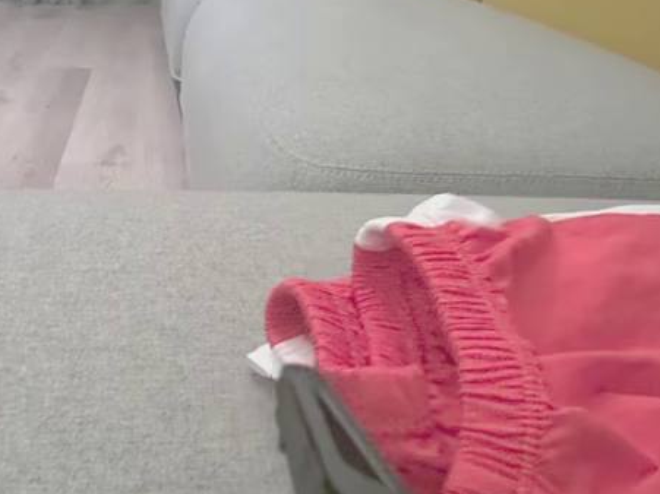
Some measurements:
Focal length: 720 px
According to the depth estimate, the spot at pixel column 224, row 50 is 106.3 cm from the camera.
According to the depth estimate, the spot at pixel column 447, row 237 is 22.9 cm from the camera.
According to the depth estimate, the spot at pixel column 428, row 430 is 18.6 cm from the camera.
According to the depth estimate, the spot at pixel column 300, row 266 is 33.4 cm from the camera.
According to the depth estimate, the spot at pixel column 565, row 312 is 24.5 cm from the camera.
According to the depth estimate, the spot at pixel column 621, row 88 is 84.0 cm from the camera.
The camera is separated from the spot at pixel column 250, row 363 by 24.9 cm.
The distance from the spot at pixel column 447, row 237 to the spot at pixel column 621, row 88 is 67.8 cm.
